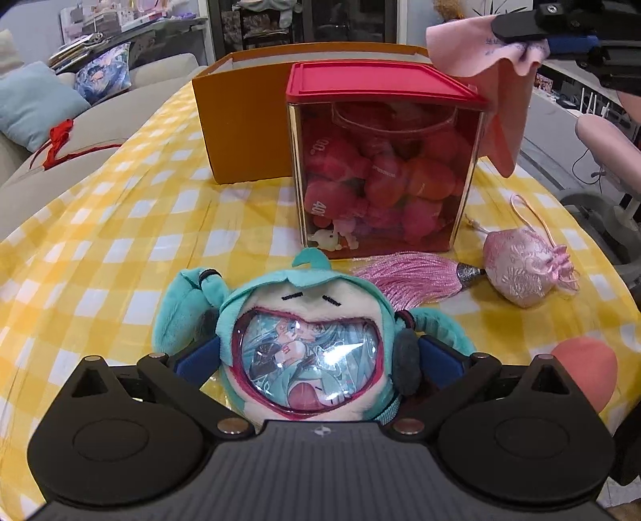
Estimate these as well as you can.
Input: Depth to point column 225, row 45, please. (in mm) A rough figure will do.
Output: around 1968 millimeters
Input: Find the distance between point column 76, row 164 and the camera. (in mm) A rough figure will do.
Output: around 411 millimeters
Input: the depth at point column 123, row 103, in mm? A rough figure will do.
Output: around 713 millimeters
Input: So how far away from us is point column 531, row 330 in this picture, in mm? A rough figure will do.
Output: around 156 millimeters
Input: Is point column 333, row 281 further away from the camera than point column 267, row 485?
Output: yes
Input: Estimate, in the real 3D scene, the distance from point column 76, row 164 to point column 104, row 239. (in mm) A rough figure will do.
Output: around 364 millimeters
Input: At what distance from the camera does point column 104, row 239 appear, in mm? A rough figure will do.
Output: around 235 millimeters
